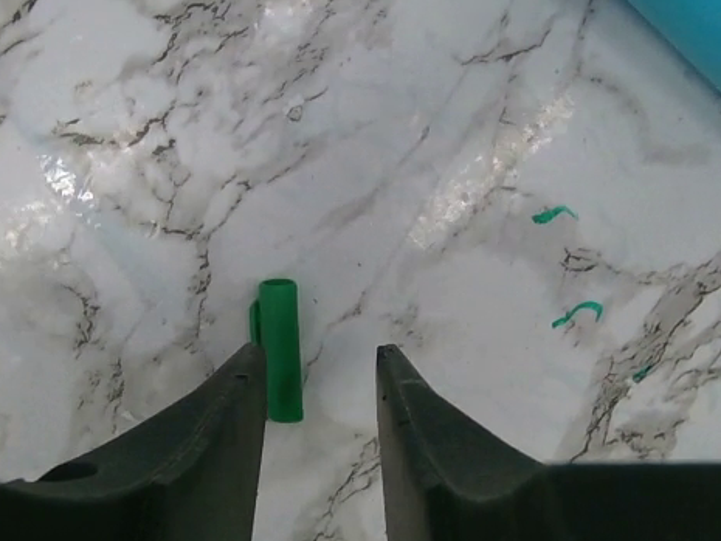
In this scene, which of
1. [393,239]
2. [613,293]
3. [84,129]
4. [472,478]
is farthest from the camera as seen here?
[613,293]

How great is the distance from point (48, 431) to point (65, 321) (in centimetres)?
3.4

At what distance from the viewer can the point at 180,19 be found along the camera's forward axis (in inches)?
6.27

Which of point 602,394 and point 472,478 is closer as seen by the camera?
point 472,478

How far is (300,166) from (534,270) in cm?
8.2

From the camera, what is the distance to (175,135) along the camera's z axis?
0.542ft

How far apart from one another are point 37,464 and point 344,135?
0.434 feet

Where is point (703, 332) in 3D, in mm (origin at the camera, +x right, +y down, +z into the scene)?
(121, 22, 216)

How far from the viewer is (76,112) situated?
159 mm

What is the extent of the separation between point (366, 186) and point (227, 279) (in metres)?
0.05

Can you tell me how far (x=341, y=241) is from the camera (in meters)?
0.18

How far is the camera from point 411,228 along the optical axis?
18.5cm

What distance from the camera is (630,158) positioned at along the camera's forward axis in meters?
0.20

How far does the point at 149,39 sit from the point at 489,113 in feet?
0.32

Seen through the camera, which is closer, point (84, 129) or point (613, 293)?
point (84, 129)

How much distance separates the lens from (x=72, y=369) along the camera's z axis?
0.564ft

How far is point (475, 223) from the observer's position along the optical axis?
7.43 inches

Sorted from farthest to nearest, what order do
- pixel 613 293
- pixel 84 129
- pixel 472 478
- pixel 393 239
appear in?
1. pixel 613 293
2. pixel 393 239
3. pixel 84 129
4. pixel 472 478

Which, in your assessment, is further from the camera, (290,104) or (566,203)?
(566,203)

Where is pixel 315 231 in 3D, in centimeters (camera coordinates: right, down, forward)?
(-1.3, -1.1, 17.9)

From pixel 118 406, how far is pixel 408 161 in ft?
0.37

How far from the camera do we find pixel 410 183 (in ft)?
0.60

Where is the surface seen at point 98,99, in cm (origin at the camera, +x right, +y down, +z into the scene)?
(-6.9, -4.5, 15.9)
